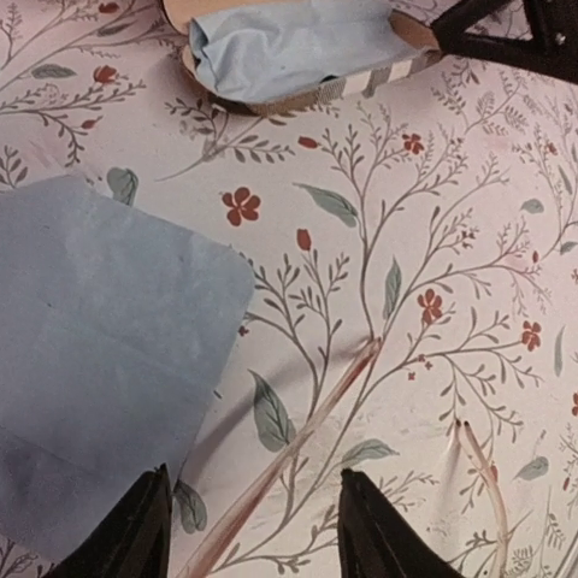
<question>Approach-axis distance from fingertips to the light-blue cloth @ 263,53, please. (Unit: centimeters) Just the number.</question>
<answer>14.5</answer>
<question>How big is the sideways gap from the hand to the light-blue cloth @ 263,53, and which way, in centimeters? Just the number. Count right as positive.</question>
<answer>0.4</answer>
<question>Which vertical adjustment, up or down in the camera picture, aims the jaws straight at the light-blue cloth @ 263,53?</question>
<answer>up</answer>
